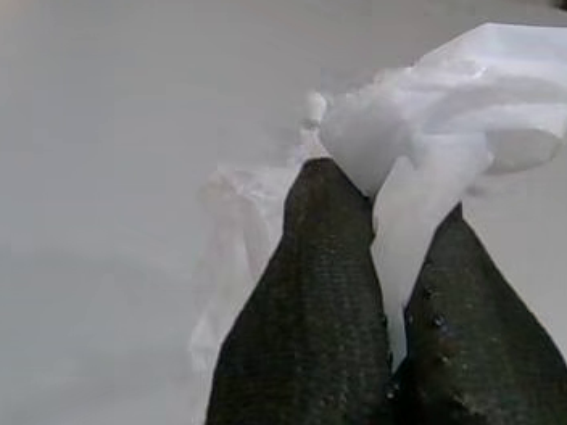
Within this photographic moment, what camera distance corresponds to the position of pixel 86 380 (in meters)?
0.232

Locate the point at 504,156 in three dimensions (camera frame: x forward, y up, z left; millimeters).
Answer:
(88, 8, -30)

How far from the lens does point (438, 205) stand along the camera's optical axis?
2.91 inches

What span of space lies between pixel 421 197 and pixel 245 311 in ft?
0.078

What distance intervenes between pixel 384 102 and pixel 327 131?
0.012 meters

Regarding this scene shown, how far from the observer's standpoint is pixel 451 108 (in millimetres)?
86

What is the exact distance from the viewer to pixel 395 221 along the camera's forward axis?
73 millimetres

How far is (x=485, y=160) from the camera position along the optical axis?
8.4 centimetres

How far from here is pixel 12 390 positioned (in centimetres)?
22.7

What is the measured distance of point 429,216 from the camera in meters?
0.073

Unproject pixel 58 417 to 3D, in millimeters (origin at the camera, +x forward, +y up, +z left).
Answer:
(221, -65, 72)

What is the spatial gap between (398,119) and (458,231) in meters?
0.021

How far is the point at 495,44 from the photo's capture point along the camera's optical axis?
0.092 m

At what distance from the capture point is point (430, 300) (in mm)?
65

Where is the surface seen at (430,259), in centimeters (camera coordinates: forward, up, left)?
(6.8, -0.5, -1.5)

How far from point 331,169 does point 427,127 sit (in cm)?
1.4
